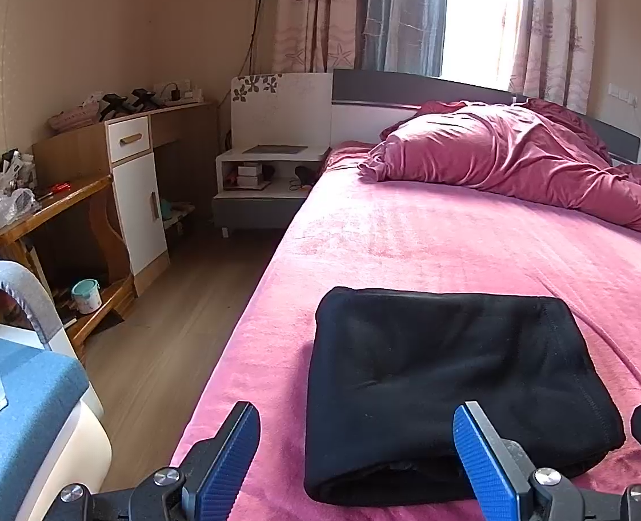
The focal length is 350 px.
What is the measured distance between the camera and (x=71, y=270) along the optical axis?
1.15 meters

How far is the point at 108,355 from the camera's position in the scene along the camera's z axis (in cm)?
97.4

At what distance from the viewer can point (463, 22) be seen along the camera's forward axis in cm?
143.1

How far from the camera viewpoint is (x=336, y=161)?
136.7cm

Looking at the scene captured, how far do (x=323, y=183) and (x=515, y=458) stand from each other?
1.03 metres

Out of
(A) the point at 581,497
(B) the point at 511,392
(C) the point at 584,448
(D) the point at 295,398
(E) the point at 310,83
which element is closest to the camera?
(A) the point at 581,497

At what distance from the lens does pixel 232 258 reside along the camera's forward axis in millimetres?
1560

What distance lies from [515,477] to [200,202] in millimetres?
2075

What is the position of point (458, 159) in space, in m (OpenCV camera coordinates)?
(0.420, -0.325, 1.012)

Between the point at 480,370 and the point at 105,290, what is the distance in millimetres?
1259

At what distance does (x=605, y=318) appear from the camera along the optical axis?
0.42 metres

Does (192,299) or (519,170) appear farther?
(192,299)

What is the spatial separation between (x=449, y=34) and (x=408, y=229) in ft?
4.73

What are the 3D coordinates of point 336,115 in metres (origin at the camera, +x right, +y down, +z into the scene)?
(0.065, -0.727, 1.663)

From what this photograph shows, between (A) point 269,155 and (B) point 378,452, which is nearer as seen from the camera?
(B) point 378,452

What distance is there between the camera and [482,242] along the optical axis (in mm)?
666

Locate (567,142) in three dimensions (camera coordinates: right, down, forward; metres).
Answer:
(0.994, -0.535, 1.144)

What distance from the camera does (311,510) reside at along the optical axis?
0.23 m

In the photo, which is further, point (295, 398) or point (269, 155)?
point (269, 155)

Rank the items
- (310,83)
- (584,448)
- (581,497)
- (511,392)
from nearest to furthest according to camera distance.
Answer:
(581,497) < (584,448) < (511,392) < (310,83)

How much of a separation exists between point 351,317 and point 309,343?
3.00 inches

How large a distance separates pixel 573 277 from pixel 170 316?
3.960ft

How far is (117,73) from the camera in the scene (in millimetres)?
1439
